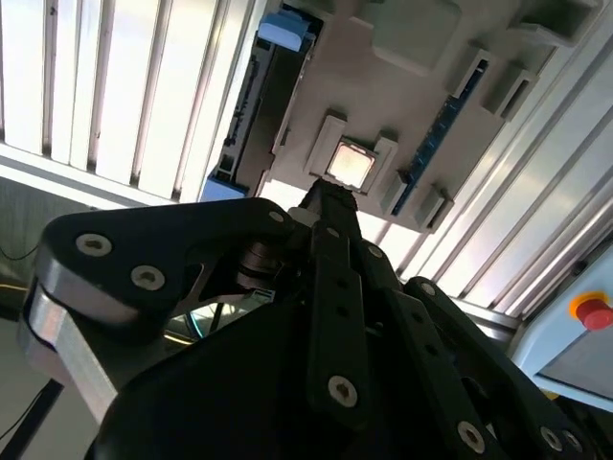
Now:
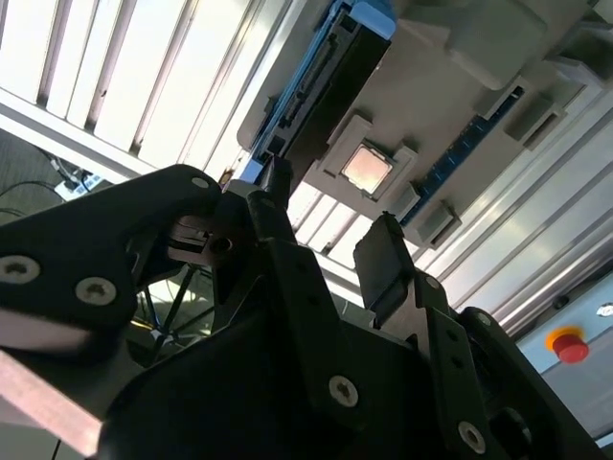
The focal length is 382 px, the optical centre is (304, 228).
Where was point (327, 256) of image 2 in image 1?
hidden
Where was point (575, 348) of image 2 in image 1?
[599, 313]
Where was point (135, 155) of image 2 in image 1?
[136, 187]
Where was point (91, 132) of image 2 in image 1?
[93, 172]
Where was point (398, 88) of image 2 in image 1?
[366, 82]
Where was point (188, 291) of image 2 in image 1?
[227, 305]
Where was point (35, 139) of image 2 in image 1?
[47, 185]
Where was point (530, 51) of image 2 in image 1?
[447, 33]
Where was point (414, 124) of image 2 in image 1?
[388, 114]
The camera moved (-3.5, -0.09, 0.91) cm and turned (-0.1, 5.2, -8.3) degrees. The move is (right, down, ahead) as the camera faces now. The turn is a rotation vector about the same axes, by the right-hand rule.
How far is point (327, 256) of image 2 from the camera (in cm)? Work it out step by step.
In image 1: hidden, so can't triangulate
Depth ≈ 38.6 cm
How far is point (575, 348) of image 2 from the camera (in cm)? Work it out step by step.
In image 1: (599, 313)
Lens distortion: small
Corrected for the turn = (599, 313) rotated by (0.1, -5.2, 8.3) degrees = (533, 344)
Parallax in x = 533 - 575 = -42 px
Pixels from centre = 533 - 304 = 229 px
Depth = (focal length * move right - pixels from centre * move ahead) / parallax = (382 * (-3.5) - 229 * 0.91) / (-42) = (-1337 - 208.39) / (-42) = -1545.39 / (-42) = 36.8 cm
